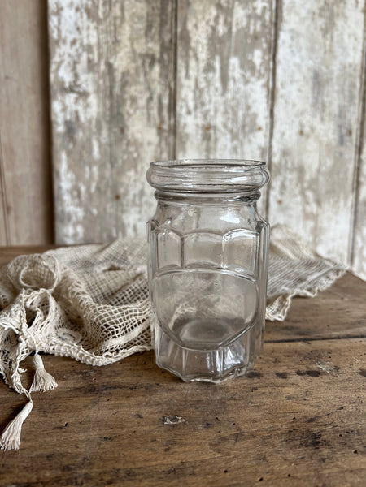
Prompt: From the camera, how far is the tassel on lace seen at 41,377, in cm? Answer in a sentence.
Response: I'd estimate 51.4 cm.

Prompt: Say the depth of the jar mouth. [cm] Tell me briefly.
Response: 49.3 cm or so.

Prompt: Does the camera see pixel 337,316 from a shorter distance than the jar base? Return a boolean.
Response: False

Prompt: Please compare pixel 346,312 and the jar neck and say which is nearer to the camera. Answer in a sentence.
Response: That would be the jar neck.

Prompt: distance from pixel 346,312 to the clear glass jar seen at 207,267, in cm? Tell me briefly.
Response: ~17.0 cm

